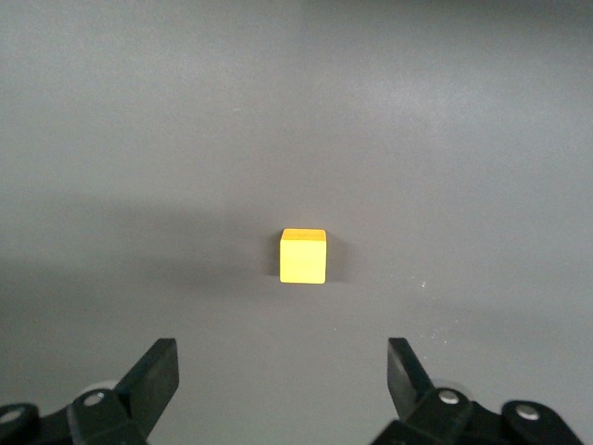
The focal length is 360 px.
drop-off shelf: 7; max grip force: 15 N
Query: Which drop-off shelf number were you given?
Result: The drop-off shelf is number 7.
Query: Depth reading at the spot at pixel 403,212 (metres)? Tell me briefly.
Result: The spot at pixel 403,212 lies at roughly 0.43 m from the camera.
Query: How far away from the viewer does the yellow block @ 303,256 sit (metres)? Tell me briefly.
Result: The distance between the lens and the yellow block @ 303,256 is 0.40 m.
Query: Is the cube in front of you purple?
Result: No, it's yellow.
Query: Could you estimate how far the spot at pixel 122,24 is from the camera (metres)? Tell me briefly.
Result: The distance between the lens and the spot at pixel 122,24 is 0.39 m.
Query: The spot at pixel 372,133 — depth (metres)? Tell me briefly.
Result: The depth of the spot at pixel 372,133 is 0.41 m.
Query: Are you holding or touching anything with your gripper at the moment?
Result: No, my gripper is open and isn't holding or touching anything.
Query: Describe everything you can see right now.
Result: I see a plain grey surface with a single small object near the middle and soft shadows around it. Two black gripper fingers with metal screws reach in from the bottom left and bottom right corners.
